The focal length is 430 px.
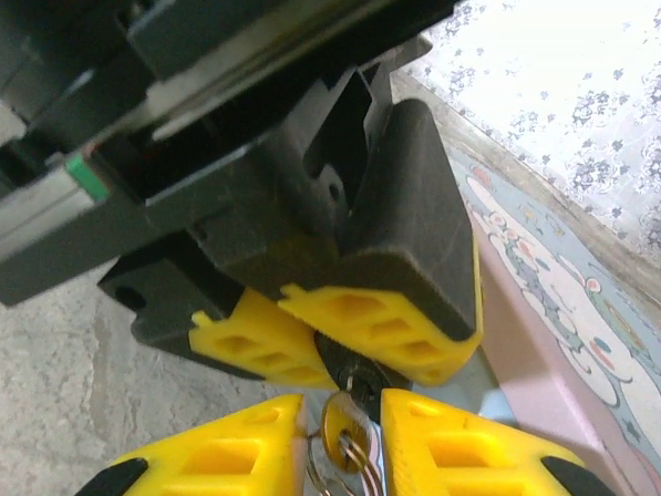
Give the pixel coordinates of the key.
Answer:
(344, 435)

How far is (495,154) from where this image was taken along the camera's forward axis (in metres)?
0.551

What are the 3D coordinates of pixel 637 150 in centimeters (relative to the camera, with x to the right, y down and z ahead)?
(36.8, -11.7, 50.4)

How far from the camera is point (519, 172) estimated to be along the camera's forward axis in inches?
21.04

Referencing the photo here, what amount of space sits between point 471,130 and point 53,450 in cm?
58.0

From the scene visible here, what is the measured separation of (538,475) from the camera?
5.8cm

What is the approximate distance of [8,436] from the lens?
4.94 inches

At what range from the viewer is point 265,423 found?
7.7 cm

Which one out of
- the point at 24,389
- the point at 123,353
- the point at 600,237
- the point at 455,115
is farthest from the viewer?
the point at 455,115

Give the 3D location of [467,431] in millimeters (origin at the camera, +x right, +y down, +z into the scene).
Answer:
(23, 31, 72)

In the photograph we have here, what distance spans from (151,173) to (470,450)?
68 mm

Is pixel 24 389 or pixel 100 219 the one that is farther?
pixel 24 389

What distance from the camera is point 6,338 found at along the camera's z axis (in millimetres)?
145

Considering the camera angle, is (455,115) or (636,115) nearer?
(636,115)

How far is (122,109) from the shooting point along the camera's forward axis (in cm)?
6.3

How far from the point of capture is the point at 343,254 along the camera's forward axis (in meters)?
0.068

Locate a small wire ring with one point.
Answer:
[341, 481]

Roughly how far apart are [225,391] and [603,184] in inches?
21.59

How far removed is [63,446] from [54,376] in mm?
24
